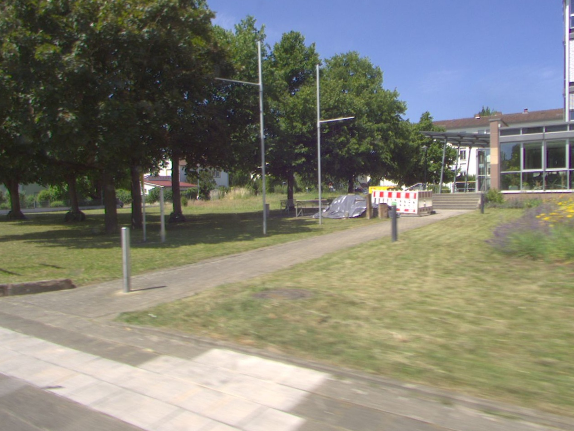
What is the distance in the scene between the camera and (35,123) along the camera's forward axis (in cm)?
1073

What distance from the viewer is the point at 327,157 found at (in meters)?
28.1

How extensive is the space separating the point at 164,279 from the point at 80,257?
2.93 metres

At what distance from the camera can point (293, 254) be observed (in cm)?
981

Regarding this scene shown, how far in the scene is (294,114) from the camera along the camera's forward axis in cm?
3172

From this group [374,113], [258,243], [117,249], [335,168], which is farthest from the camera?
[374,113]

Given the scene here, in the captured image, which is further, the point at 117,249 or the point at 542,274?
the point at 117,249

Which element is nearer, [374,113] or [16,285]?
[16,285]

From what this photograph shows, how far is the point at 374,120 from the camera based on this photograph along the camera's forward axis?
37.7m

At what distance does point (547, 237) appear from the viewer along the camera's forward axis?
727 cm

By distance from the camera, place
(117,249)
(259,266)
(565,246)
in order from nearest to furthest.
(565,246), (259,266), (117,249)

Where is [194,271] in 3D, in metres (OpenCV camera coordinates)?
(-1.68, 0.97, 8.20)

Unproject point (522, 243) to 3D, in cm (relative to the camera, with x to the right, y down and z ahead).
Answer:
(371, 42, 692)

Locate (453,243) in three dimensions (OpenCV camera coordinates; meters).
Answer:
(3.72, 0.59, 9.87)

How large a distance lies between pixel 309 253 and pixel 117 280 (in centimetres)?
408

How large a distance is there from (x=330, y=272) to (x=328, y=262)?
90 cm

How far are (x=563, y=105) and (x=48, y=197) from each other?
55.3 m

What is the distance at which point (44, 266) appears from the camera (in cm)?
838

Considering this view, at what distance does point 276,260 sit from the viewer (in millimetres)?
9045

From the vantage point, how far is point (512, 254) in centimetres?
736

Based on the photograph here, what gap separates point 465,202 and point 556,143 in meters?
5.74

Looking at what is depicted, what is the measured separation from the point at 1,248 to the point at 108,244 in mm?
2369

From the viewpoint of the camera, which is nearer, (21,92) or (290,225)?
(21,92)
